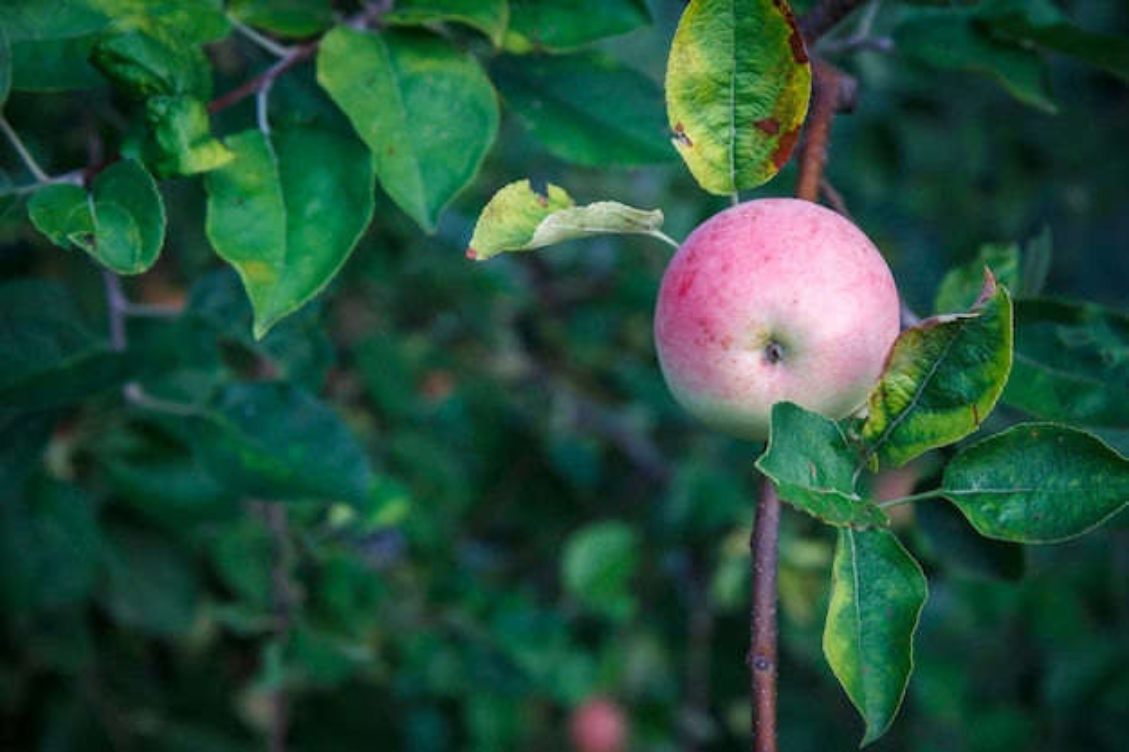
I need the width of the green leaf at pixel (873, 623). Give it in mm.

~25 mm

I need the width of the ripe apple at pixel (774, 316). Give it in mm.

~68 mm

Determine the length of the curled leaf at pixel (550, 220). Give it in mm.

~55 mm

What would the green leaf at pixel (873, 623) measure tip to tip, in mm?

~58 mm

